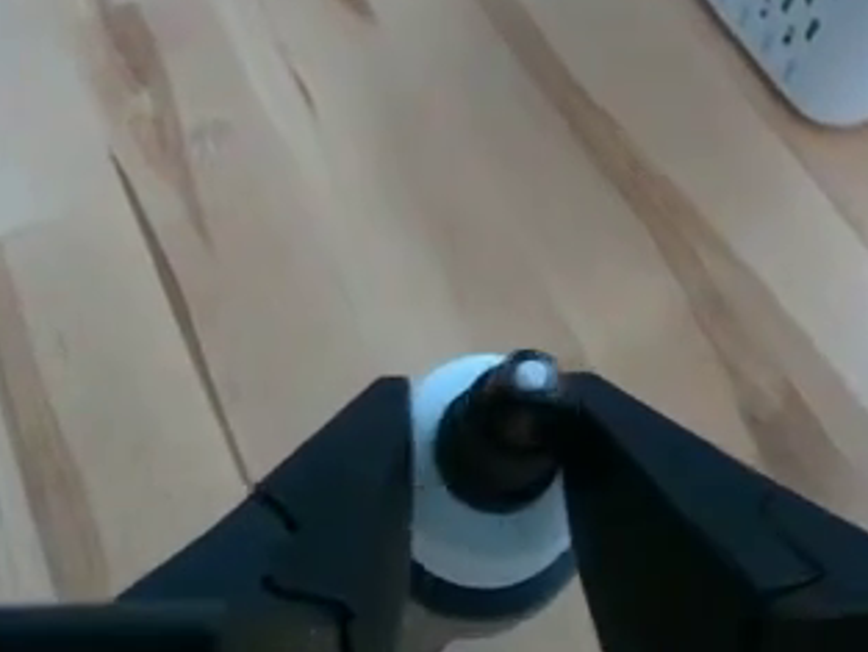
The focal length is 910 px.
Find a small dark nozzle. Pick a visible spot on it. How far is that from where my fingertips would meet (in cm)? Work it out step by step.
Where the fingertips would meet: pixel (506, 425), depth ≈ 10.9 cm
Small dark nozzle: pixel (495, 431), depth ≈ 9.5 cm
Forward = object depth - fingertip depth = 9.5 - 10.9 = -1.4 cm
Right of the fingertips ≈ -0.3 cm
Down from the fingertips ≈ -0.2 cm
Straight-line distance = √(forward² + right² + down²) = √((-1.4)² + (-0.3)² + (-0.2)²) = 1.4 cm
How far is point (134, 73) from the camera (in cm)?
25.6
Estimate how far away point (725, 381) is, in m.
0.223
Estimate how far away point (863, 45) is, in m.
0.231
